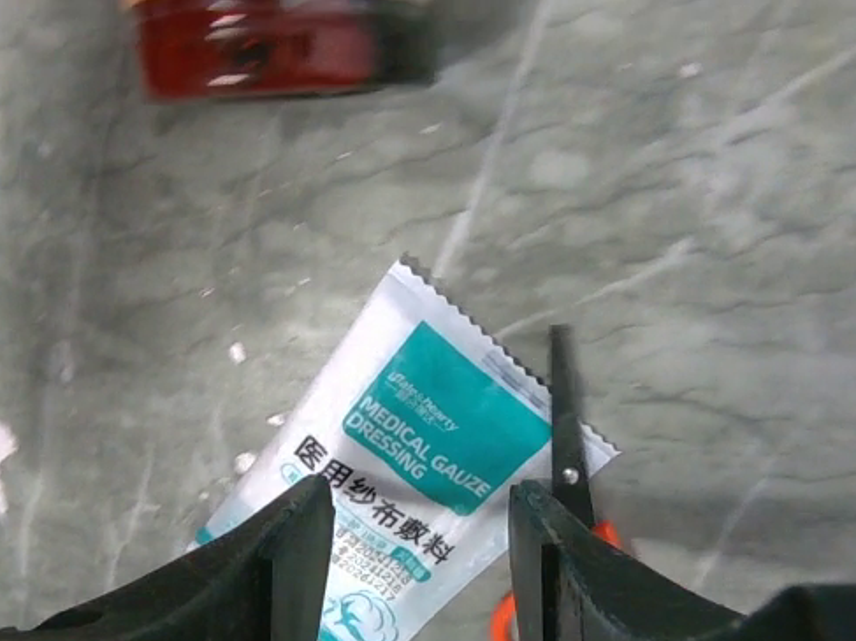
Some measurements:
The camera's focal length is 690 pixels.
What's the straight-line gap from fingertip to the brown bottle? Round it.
~4 inches
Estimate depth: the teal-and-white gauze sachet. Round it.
~6 inches
